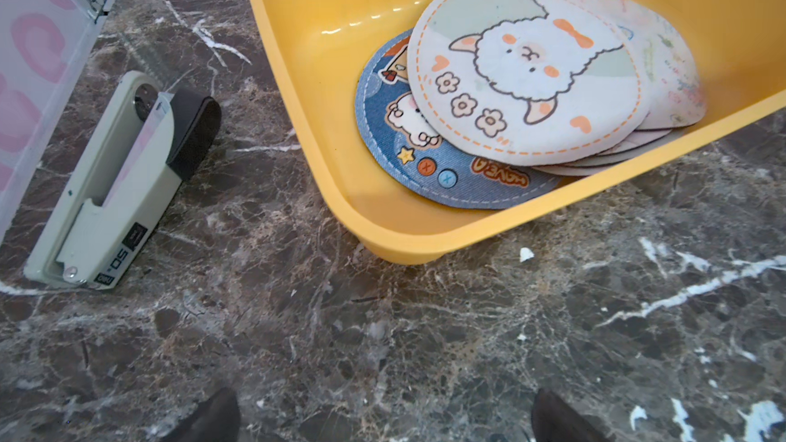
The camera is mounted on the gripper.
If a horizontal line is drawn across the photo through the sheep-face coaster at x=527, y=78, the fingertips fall below it.
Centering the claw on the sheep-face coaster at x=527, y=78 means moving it 4 inches to the right and 3 inches up.
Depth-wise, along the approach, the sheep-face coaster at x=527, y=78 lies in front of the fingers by 7 inches.
